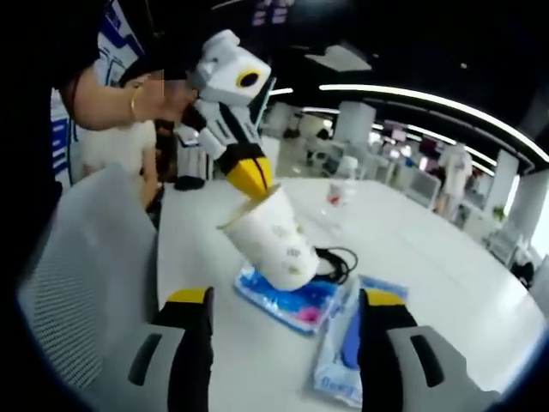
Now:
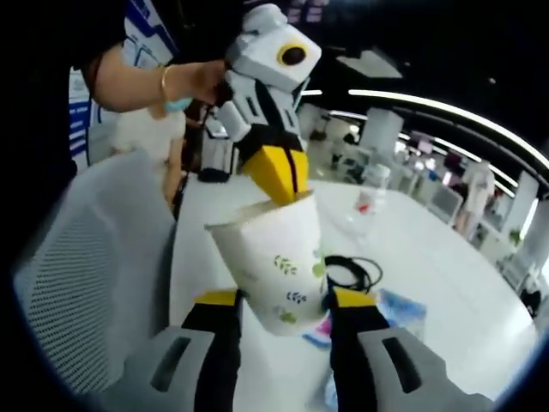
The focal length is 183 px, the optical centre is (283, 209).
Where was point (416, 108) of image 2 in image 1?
[387, 98]
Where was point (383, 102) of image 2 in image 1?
[355, 95]
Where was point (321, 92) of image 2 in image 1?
[291, 90]
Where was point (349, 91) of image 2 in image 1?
[320, 86]
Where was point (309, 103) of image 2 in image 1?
[280, 102]
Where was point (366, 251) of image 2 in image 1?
[341, 241]
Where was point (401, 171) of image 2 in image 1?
[377, 160]
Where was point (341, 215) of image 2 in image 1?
[316, 209]
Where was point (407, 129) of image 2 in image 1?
[380, 119]
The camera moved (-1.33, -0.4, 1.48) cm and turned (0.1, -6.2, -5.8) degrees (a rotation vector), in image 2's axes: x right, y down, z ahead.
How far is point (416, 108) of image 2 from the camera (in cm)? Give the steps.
Match in image 1: (387, 98)
Lens distortion: too large to triangulate
Depth by eye ≈ 353.1 cm
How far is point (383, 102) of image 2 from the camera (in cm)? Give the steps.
Match in image 1: (355, 95)
Lens distortion: too large to triangulate
Depth by eye ≈ 417.6 cm
